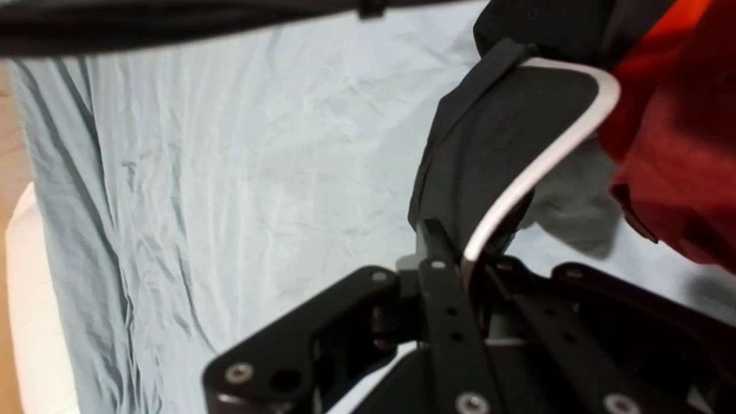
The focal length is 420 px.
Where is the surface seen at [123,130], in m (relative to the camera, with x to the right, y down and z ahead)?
(-0.497, -0.156, 0.849)

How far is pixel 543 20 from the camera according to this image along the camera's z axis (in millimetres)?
294

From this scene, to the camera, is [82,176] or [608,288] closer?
[608,288]

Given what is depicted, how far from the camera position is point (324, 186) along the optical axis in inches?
20.22

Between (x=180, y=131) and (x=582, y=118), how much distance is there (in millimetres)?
711

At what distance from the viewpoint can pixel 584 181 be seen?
0.327 meters

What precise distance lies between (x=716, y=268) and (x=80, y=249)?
41.27 inches

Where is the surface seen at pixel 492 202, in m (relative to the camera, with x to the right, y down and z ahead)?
(0.039, -0.002, 0.135)

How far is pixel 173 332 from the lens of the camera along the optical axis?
2.572 ft

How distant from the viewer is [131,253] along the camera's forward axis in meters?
0.871

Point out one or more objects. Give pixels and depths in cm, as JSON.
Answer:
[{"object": "red cap", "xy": [690, 172], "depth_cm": 16.9}]

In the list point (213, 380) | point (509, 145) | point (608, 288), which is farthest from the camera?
point (509, 145)

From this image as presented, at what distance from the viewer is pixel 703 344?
3.69 inches

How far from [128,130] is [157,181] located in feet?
0.486

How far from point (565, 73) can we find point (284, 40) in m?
0.460

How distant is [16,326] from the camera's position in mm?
1002

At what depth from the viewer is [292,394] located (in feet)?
0.282

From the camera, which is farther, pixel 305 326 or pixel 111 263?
pixel 111 263
